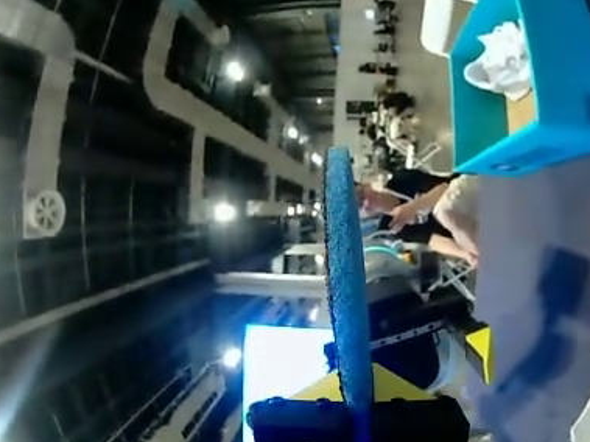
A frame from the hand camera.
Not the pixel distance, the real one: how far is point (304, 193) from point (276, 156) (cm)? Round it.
The real-world distance between point (304, 193) and point (276, 156) is approximately 112 cm.

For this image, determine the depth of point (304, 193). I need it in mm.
The distance between the lens and point (304, 193) is 7670 mm.

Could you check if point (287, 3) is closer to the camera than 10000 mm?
Yes.

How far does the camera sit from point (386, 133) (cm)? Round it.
Point (386, 133) has a depth from the camera of 599 cm.

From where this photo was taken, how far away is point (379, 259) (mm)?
The z-distance from the camera to point (379, 259) is 401 mm.

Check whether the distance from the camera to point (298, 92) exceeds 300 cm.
Yes.

